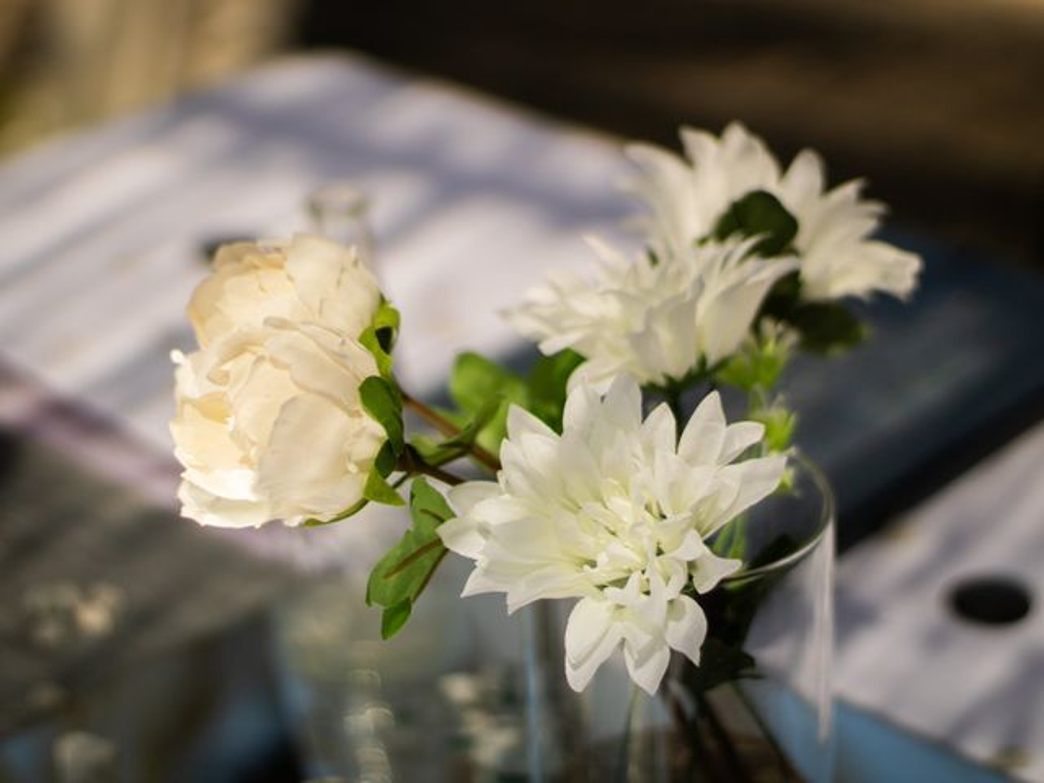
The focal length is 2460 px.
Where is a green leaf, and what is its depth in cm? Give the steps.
Location: (410, 558)
Endpoints: (382, 632), (436, 490)
Size in pixels = √((436 − 382)² + (632 − 490)²) = 152 px
True size ≈ 4.7 cm
Distance = focal length × true size / size in pixels = 2460 × 4.7 / 152 = 76.1 cm
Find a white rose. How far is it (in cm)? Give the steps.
Location: (273, 426)
Endpoints: (186, 516), (354, 341)
Size in pixels = √((354 − 186)² + (516 − 341)²) = 243 px
True size ≈ 7.1 cm
Distance = focal length × true size / size in pixels = 2460 × 7.1 / 243 = 71.9 cm
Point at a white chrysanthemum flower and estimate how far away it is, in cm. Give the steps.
Location: (612, 524)
Endpoints: (465, 586), (778, 455)
Size in pixels = √((778 − 465)² + (586 − 455)²) = 339 px
True size ≈ 10.1 cm
Distance = focal length × true size / size in pixels = 2460 × 10.1 / 339 = 73.3 cm
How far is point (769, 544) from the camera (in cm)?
81.5
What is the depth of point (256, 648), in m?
1.117
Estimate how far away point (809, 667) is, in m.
0.831
